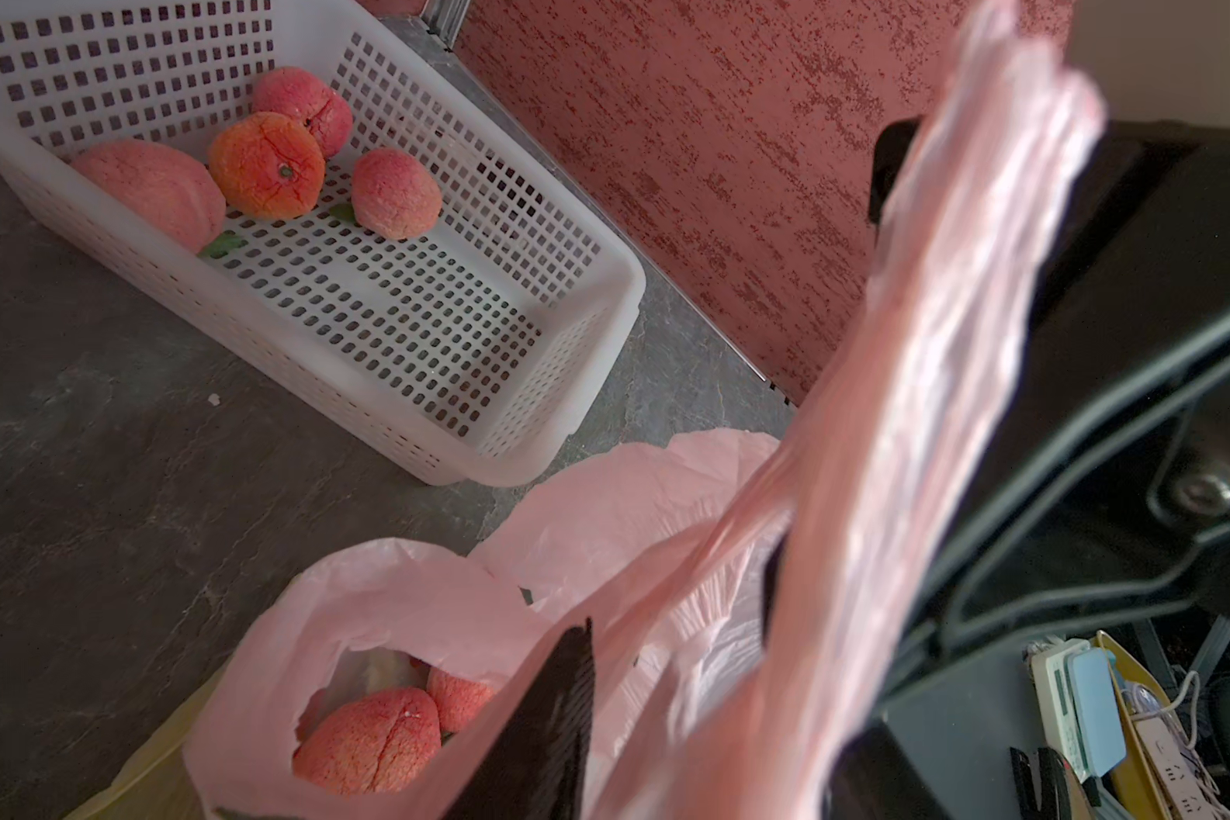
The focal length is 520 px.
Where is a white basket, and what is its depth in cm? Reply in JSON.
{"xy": [447, 340], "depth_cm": 42.8}
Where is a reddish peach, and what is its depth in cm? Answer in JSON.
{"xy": [147, 174], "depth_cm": 28.5}
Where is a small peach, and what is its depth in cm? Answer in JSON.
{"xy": [266, 162], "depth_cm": 34.7}
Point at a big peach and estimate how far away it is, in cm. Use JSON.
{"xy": [369, 747], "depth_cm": 25.1}
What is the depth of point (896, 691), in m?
0.061
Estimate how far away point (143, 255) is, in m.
0.237
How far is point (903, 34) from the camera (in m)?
0.561
